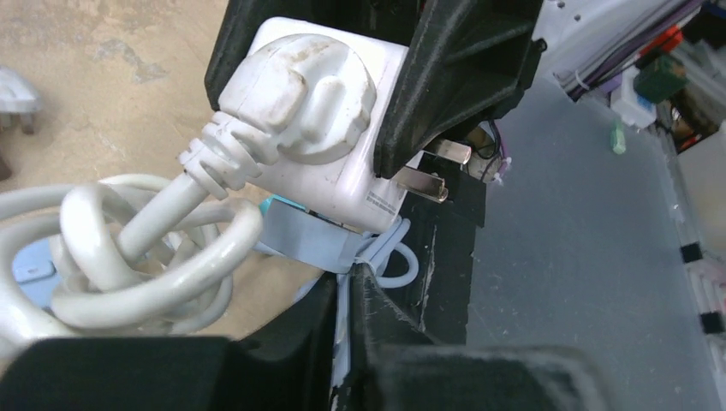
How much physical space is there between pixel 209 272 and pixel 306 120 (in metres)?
0.041

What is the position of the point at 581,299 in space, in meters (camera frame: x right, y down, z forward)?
(0.256, 0.109, 0.438)

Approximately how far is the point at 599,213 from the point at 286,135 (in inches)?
22.65

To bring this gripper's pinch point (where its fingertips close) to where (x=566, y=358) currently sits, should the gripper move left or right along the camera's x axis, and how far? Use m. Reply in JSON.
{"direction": "right", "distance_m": 0.026}

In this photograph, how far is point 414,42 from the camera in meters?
0.096

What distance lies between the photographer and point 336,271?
4.87 inches

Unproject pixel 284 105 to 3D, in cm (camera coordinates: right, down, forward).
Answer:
(-1.9, -2.3, 8.4)

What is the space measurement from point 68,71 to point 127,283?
0.323 metres

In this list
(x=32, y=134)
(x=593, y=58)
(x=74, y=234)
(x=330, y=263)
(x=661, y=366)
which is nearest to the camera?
(x=74, y=234)

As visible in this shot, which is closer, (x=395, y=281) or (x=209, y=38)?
(x=395, y=281)

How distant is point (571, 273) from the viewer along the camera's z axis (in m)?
0.450

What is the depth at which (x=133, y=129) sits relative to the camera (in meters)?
0.301

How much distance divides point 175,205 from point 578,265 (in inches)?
19.54

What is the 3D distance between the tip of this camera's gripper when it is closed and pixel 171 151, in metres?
0.236

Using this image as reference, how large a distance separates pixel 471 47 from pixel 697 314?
2.135 feet

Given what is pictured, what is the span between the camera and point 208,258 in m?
0.078

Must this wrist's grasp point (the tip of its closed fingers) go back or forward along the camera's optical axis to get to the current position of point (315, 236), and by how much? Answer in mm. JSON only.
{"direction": "back", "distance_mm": 31}

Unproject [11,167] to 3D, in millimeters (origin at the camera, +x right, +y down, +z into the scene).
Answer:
(-248, -29, 253)

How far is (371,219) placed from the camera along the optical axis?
0.114 metres

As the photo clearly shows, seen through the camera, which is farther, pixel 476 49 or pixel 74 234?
pixel 476 49

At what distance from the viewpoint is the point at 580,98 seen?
2.209ft

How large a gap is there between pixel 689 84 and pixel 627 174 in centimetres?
68.2

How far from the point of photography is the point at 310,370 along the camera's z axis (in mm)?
83

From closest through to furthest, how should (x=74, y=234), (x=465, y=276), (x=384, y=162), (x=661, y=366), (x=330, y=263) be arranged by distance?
(x=74, y=234), (x=384, y=162), (x=330, y=263), (x=465, y=276), (x=661, y=366)

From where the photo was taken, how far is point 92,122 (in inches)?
11.42

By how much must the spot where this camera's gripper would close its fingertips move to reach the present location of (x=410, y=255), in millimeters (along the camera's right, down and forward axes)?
(46, 19, 192)

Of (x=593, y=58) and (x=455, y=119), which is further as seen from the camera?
(x=593, y=58)
